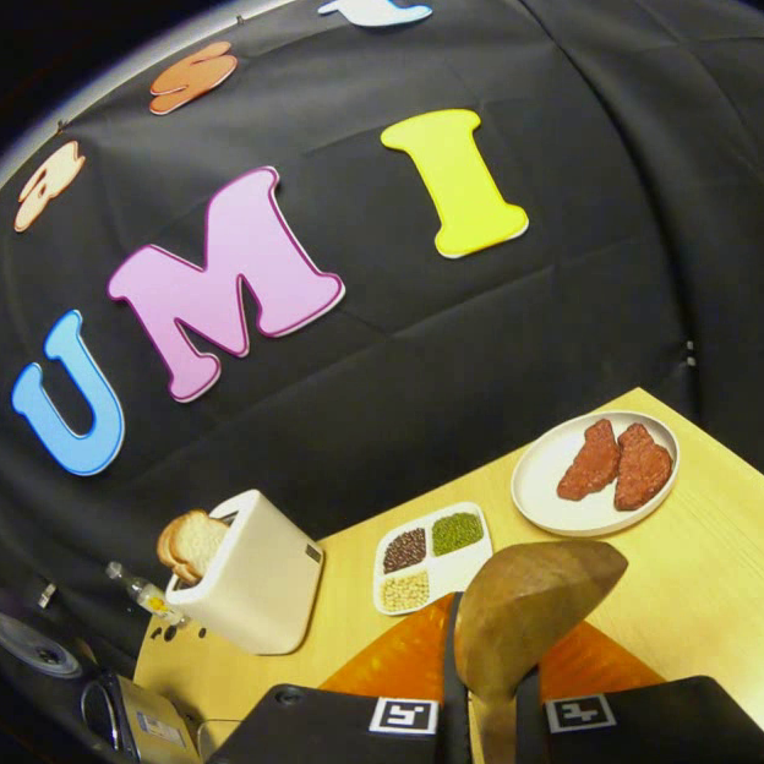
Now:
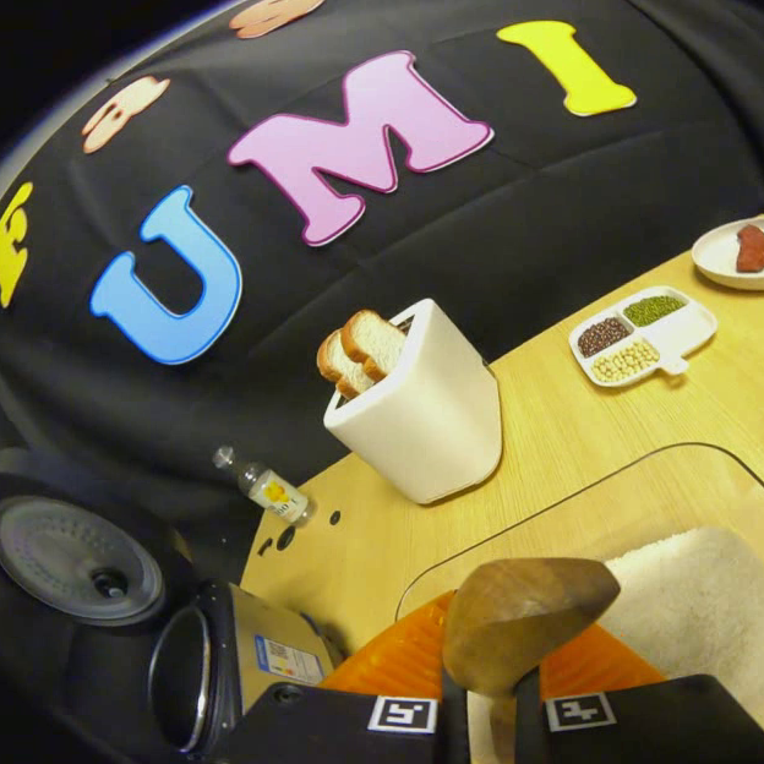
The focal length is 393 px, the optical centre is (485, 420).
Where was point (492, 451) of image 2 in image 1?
[295, 633]
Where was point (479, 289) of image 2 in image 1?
[325, 461]
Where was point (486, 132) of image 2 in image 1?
[337, 289]
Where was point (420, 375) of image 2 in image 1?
[224, 584]
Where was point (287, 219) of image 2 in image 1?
[155, 369]
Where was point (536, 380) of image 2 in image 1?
[350, 572]
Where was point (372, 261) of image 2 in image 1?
[230, 423]
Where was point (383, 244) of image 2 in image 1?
[240, 405]
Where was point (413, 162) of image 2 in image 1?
[263, 323]
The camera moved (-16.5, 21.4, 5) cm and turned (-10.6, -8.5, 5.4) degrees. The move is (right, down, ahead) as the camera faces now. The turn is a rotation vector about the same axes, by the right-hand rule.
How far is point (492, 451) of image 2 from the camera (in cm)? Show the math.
In image 1: (295, 633)
Lens distortion: too large to triangulate
Estimated depth: about 40.6 cm
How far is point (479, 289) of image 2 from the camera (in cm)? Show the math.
In image 1: (325, 461)
Lens distortion: too large to triangulate
Estimated depth: about 60.3 cm
